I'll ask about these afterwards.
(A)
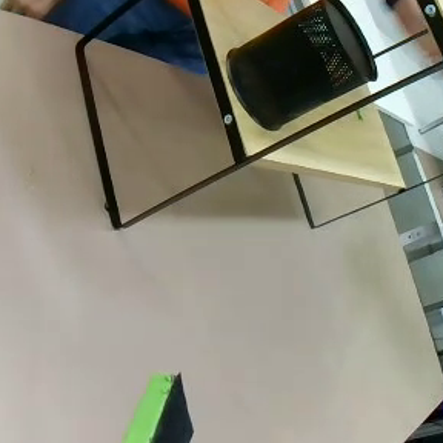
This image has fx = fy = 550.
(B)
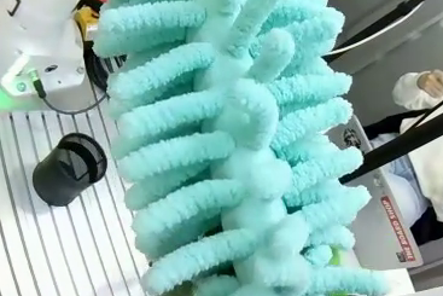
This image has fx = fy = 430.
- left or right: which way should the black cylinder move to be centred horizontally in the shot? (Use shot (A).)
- Left
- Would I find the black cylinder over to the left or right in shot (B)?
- Left
